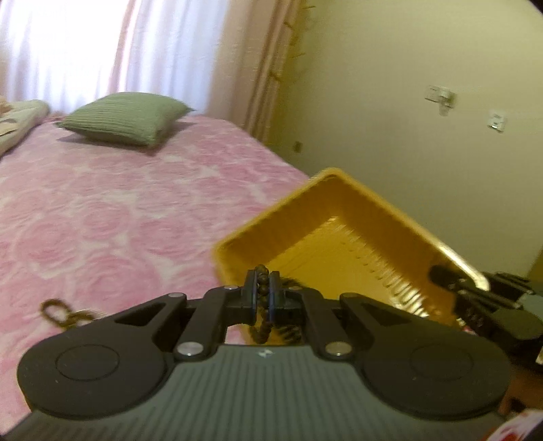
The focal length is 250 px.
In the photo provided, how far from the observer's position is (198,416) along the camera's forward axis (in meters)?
0.037

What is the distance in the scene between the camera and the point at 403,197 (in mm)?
1284

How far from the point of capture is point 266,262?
359 millimetres

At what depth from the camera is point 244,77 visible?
174.3 centimetres

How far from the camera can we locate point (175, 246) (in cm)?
36.8

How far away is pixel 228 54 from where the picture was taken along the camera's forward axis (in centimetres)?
158.9

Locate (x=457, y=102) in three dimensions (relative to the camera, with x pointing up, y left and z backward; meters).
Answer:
(0.561, -0.961, -0.900)

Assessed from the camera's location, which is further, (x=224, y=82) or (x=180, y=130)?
(x=224, y=82)

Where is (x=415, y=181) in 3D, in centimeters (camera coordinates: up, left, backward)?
(18.0, -82.0, -120.1)

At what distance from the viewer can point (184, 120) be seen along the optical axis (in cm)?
110.1

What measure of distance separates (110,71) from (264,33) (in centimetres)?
116.2

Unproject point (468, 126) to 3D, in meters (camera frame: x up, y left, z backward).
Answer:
(0.430, -0.989, -0.878)

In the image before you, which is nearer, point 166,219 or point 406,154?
point 166,219

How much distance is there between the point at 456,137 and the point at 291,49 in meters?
1.473

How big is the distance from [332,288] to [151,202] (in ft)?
1.218

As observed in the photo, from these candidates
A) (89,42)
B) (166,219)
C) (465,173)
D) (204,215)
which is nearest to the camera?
(166,219)

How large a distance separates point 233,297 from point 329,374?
58mm

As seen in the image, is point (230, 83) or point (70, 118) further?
point (230, 83)

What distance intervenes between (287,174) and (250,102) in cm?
138.7

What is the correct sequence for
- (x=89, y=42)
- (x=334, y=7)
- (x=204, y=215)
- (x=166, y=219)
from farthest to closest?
(x=334, y=7) > (x=89, y=42) > (x=204, y=215) > (x=166, y=219)

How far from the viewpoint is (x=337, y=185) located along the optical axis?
346mm

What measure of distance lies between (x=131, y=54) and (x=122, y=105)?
0.966 metres

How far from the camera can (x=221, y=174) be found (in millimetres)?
647
